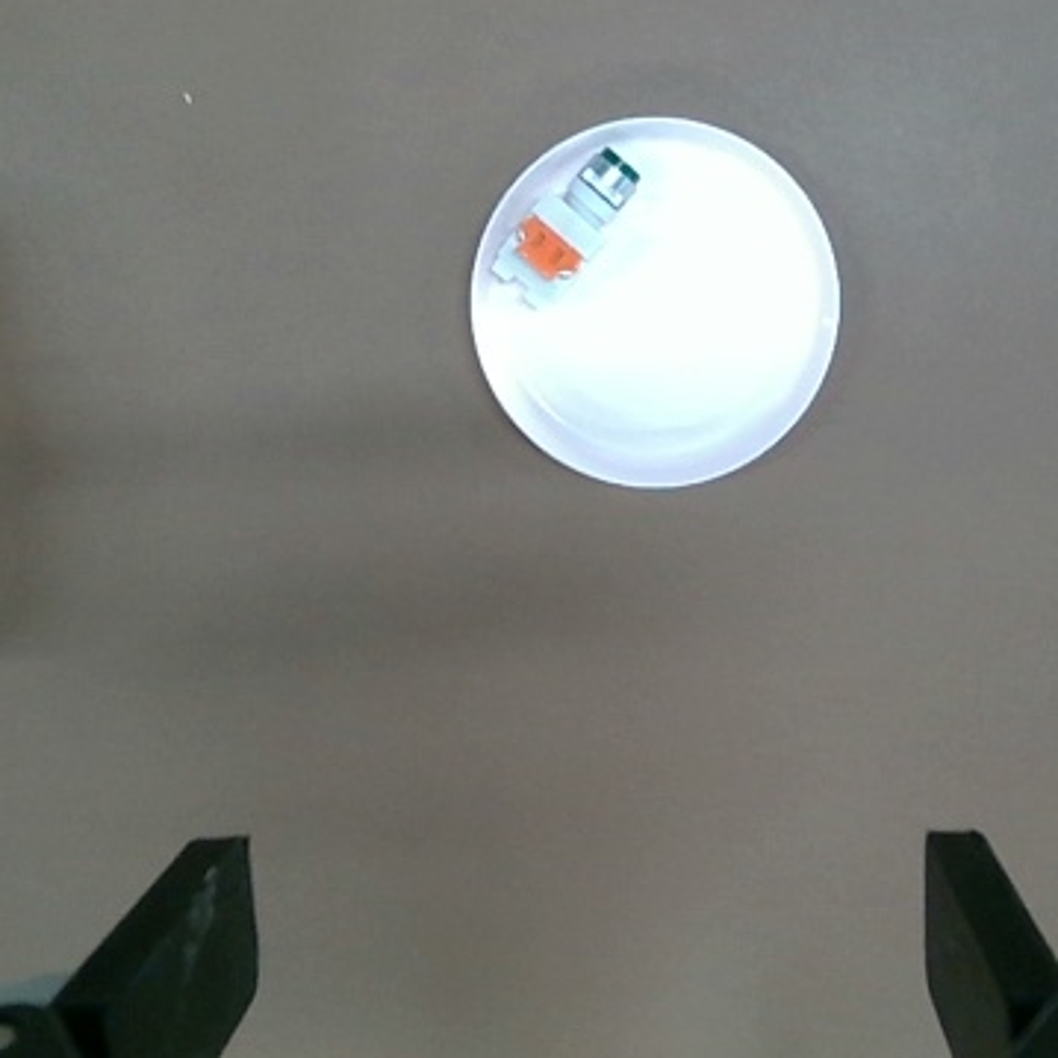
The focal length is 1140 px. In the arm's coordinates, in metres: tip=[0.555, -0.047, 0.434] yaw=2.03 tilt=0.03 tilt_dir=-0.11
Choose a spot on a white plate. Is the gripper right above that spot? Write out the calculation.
White plate: at (679, 355)
Going straight down, the gripper lands at: (648, 438)
Offset right in the picture ≈ 0.016 m
Offset up in the picture ≈ 0.042 m
Picture right, in the arm's axes = (cos(yaw), sin(yaw)) = (cos(2.03), sin(2.03)) = (-0.443, 0.896)
Picture up, in the arm's axes = (-sin(yaw), cos(yaw)) = (-0.896, -0.443)
Move = offset right · picture right + offset up · picture up = 0.016 · (-0.443, 0.896) + 0.042 · (-0.896, -0.443) = (-0.045, -0.004) m
New position = tip + move = (0.555, -0.047) + (-0.045, -0.004) = (0.510, -0.051) m
Distance to move = √((-0.045)² + (-0.004)²) = 0.045 m
Lined up (within 0.02 m)? 0.045 ≥ 0.02, so no
